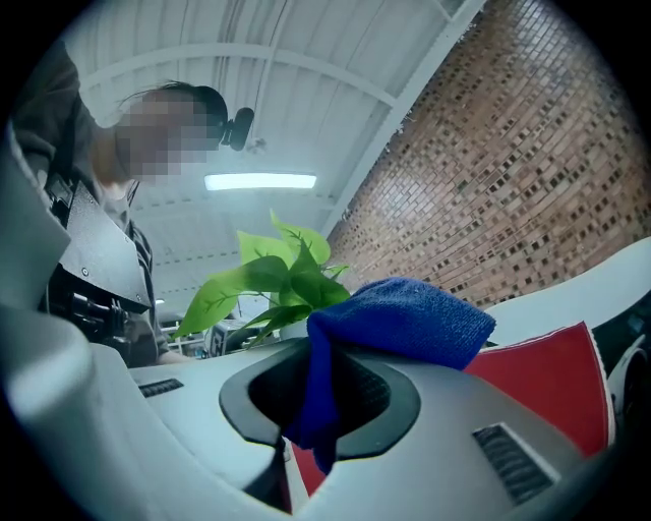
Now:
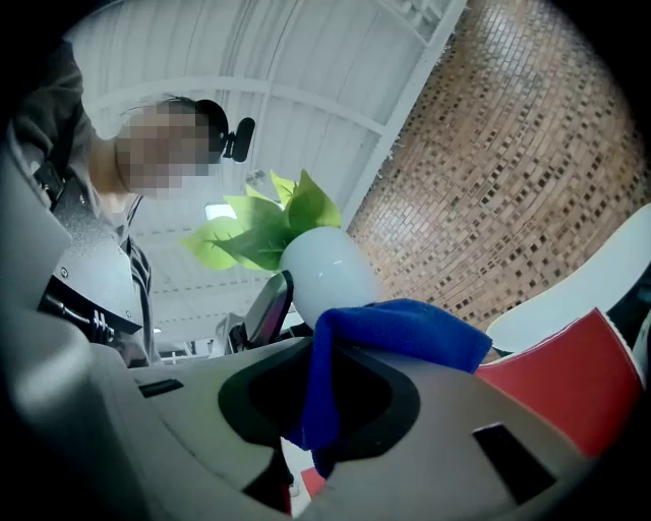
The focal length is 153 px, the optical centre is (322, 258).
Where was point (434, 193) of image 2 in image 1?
[442, 174]
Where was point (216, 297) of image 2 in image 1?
[217, 267]
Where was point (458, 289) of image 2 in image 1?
[454, 273]
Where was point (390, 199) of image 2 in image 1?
[396, 175]
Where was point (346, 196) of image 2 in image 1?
[351, 168]
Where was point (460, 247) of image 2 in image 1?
[461, 232]
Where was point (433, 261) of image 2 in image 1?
[433, 242]
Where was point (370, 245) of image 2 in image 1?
[372, 221]
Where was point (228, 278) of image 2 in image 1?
[229, 248]
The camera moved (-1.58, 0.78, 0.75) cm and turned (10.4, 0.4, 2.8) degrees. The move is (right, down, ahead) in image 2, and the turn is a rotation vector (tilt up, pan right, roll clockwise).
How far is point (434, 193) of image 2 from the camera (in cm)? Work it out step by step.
Match in image 1: (442, 174)
Lens distortion: too large to triangulate
Depth by eye ≈ 120.4 cm
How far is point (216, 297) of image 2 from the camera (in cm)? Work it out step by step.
Match in image 1: (217, 267)
Lens distortion: too large to triangulate
Depth by eye ≈ 330.8 cm
